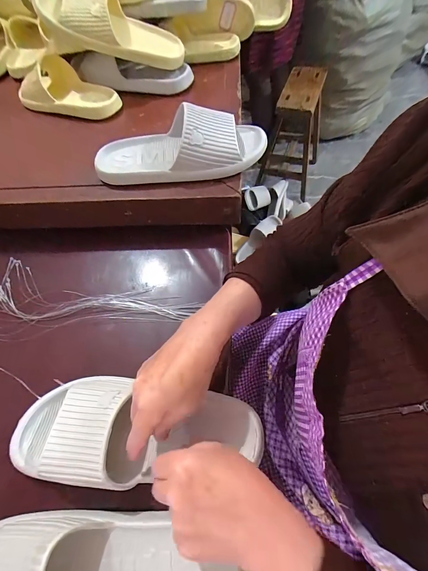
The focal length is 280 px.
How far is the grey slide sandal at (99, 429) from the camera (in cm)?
31.5
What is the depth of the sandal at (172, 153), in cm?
42.9
